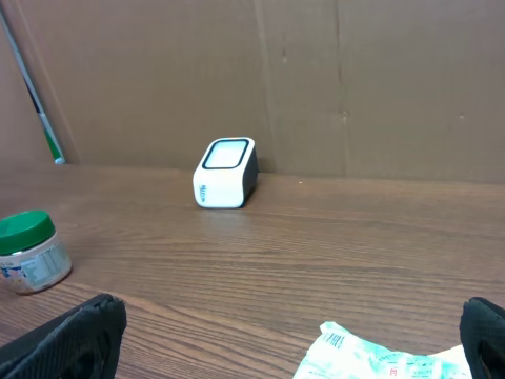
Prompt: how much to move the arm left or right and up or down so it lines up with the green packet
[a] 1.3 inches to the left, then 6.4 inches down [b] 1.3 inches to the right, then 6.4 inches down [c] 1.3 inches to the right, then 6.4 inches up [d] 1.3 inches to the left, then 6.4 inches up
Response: [b]

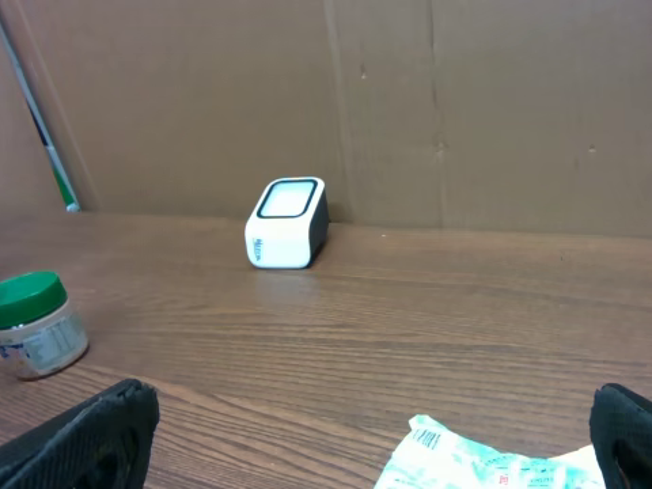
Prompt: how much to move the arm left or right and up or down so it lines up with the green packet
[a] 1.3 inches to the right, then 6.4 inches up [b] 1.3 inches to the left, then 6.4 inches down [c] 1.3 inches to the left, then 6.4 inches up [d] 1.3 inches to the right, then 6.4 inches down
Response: [d]

